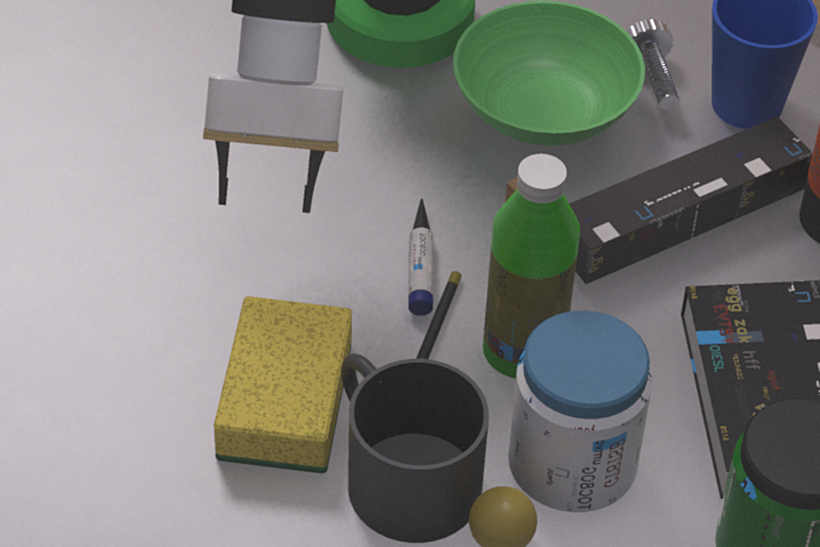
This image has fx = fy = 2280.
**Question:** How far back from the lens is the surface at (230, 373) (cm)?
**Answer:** 148cm

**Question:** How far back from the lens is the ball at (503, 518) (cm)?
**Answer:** 140cm

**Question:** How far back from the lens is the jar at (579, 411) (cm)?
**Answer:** 138cm

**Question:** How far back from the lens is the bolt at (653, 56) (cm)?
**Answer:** 170cm

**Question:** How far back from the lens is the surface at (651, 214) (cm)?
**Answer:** 158cm

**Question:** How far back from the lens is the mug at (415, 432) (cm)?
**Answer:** 149cm

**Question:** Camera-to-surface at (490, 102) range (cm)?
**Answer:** 169cm

